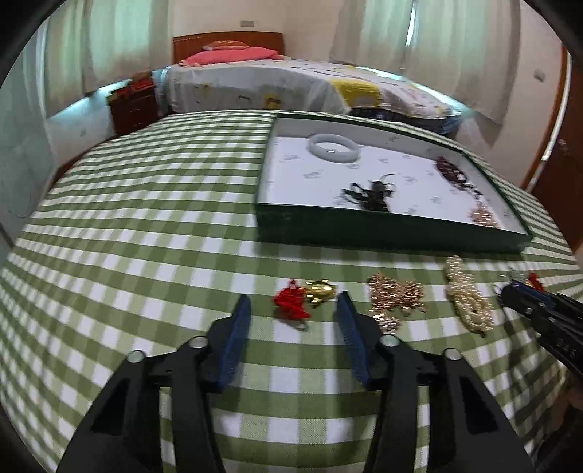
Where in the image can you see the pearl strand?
(468, 300)

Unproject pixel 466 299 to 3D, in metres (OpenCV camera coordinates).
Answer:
(0.130, 0.042, 0.127)

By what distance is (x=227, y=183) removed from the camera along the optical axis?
210 millimetres

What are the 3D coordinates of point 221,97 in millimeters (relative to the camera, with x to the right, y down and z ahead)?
(-333, -668, 825)

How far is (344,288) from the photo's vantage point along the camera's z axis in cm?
14.2

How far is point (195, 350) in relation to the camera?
2.76 inches

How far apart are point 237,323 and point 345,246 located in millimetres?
103

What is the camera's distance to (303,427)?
3.30 inches

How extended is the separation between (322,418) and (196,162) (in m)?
0.275

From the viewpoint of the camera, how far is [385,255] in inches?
6.41

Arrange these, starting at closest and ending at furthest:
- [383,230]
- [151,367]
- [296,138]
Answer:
[151,367]
[383,230]
[296,138]

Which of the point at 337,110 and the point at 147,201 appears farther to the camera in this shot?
the point at 337,110

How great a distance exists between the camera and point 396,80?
1205 mm

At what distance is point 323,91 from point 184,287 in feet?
1.846

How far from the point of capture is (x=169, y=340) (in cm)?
10.7

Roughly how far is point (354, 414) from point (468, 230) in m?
0.165

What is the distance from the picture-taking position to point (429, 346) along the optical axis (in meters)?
0.114
